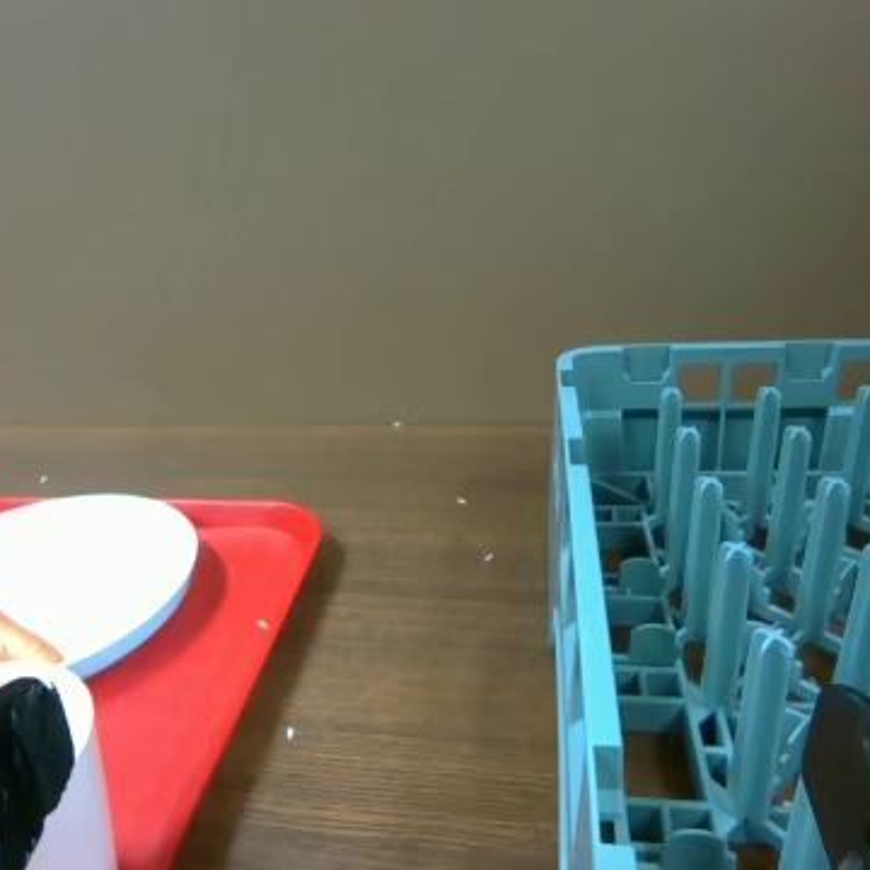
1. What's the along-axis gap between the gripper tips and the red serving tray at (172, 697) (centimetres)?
Looks like 21 cm.
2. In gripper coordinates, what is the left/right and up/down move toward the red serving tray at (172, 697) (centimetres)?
Move 12 cm left and 20 cm down.
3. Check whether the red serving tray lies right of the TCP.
No.
